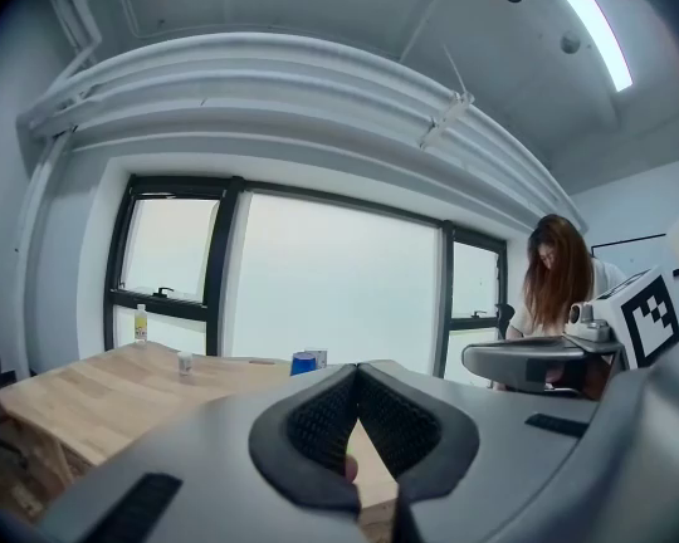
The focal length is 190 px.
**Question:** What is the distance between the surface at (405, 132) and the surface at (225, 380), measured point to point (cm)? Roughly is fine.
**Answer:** It comes to 143 cm.

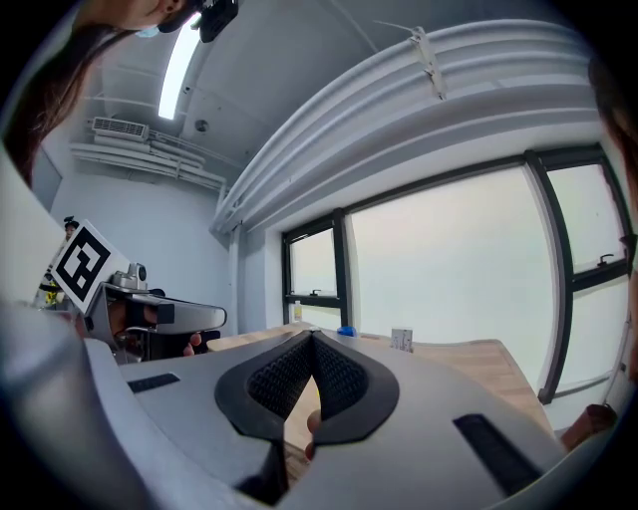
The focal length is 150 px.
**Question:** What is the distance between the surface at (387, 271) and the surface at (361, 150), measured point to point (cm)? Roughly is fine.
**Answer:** It comes to 96 cm.

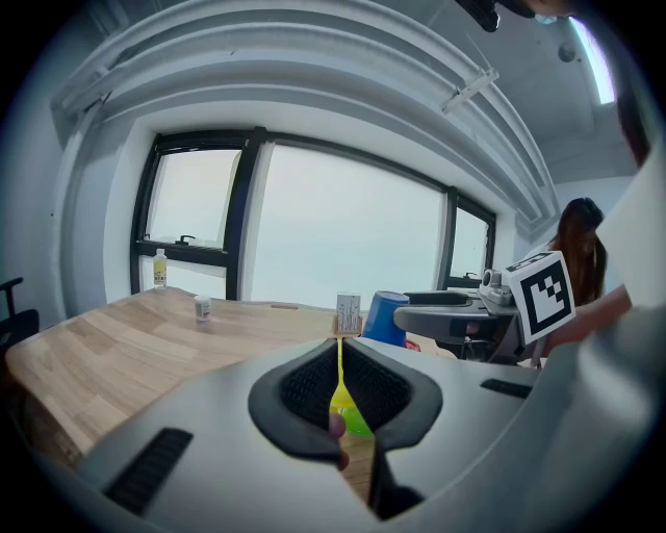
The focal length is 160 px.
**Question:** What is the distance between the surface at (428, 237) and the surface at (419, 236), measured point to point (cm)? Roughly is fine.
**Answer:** It comes to 10 cm.

